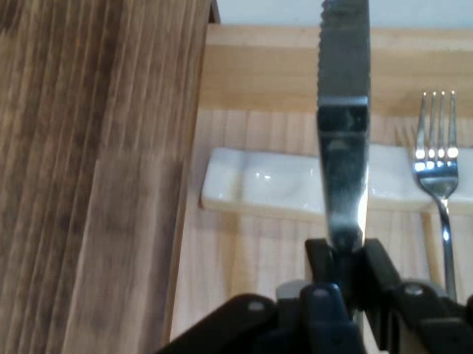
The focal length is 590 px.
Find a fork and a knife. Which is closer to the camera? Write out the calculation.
Fork: at (435, 160), depth ≈ 39.6 cm
Knife: at (342, 119), depth ≈ 14.8 cm
Comparison: 14.8 < 39.6
Closer: knife
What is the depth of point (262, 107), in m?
0.447
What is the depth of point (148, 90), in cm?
33.9
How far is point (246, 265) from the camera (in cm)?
41.3
